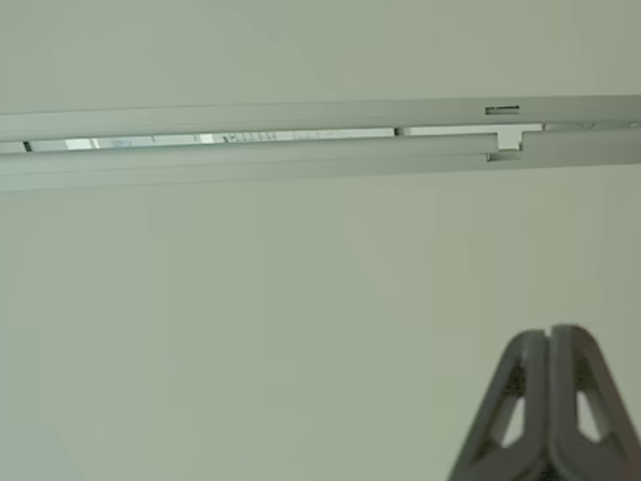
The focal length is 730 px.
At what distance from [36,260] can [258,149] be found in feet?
0.806

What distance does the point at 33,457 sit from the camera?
91.8 cm

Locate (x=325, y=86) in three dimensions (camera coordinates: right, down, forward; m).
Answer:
(0.007, -0.133, 0.670)

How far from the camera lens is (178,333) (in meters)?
0.798

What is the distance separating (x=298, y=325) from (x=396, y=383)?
0.119 metres

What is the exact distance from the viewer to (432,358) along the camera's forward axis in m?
0.767

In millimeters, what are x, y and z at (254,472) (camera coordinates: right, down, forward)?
(-71, 261, 854)

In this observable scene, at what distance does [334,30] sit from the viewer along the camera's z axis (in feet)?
2.111

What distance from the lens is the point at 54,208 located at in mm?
745

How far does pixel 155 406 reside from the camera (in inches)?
33.30

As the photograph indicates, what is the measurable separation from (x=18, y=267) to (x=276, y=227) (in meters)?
0.249

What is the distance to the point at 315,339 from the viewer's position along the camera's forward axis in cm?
77.4

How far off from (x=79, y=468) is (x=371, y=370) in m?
0.365

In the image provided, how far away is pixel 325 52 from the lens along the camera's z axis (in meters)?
0.655

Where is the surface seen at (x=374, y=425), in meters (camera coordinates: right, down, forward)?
(0.058, 0.203, 0.808)

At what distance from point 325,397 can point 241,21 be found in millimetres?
380

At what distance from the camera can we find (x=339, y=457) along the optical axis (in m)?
0.829

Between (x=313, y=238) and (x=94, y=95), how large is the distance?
0.720 ft
